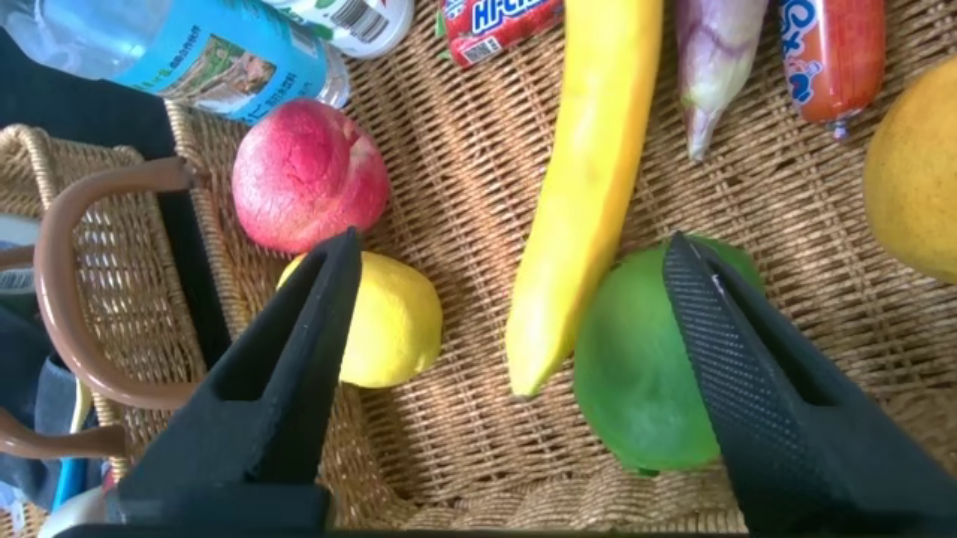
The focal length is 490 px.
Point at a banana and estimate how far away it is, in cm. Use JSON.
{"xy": [588, 165], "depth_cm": 18.4}
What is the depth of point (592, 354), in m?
0.175
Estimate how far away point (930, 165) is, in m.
0.132
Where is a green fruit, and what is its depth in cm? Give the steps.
Position in the image: (643, 366)
Edge pixels: (608, 274), (659, 469)
Size in pixels = √((659 − 608)² + (469 − 274)²) = 202 px
Physical size ≈ 6.9 cm
Depth = focal length × physical size / size in pixels = 490 × 6.9 / 202 = 16.7 cm
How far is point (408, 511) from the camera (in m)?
0.245
